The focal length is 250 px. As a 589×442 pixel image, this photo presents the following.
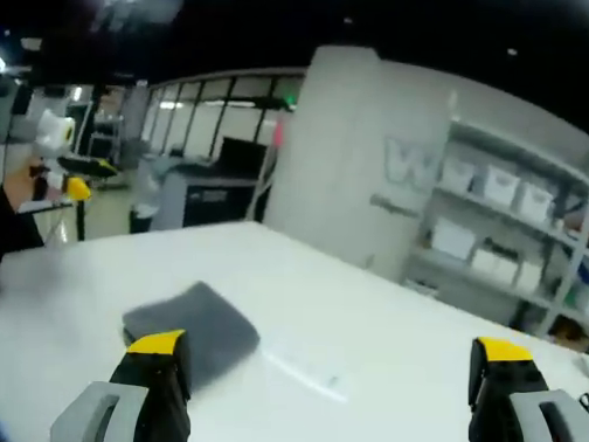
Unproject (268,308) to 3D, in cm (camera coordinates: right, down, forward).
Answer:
(-6.3, 19.8, 54.1)

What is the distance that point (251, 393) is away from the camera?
0.303 metres

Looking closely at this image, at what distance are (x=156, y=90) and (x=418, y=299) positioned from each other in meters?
6.760

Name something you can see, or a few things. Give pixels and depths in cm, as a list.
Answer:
- towel (194, 326): 34.4 cm

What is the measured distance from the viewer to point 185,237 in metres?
0.783

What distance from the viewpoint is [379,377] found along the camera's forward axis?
0.380 meters

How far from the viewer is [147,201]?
228.3cm

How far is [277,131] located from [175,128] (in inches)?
130.58

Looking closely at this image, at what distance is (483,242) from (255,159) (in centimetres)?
308.8

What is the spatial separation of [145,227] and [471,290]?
3.262 m

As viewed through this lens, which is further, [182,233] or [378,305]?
[182,233]

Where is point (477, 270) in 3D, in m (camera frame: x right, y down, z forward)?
(1.519, 0.420, 1.637)

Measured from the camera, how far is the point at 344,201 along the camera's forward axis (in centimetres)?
261.1

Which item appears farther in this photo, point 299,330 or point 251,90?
point 251,90

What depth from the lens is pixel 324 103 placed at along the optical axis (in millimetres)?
2520

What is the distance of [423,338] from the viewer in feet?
1.734

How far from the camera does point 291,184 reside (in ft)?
9.203

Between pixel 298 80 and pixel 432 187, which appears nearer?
pixel 432 187
